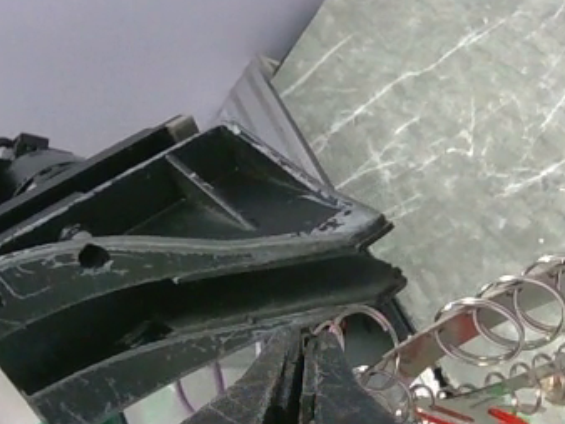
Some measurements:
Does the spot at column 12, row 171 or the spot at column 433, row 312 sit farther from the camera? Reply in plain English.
Measured from the camera, the farther of the spot at column 12, row 171 and the spot at column 433, row 312 is the spot at column 433, row 312.
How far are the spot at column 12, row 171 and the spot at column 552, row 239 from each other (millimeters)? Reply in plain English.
Measured in 3D, the distance from the spot at column 12, row 171 to the spot at column 552, row 239 is 327 millimeters.
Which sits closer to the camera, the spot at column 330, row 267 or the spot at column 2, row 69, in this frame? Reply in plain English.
Measured from the camera, the closer of the spot at column 330, row 267 and the spot at column 2, row 69 is the spot at column 330, row 267.
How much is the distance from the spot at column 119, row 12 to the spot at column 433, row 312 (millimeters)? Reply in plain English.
A straight line from the spot at column 119, row 12 to the spot at column 433, row 312 would be 408 millimeters long.
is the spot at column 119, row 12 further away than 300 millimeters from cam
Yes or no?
yes
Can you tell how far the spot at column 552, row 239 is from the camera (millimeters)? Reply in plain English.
From the lens, the spot at column 552, row 239 is about 427 millimeters away.
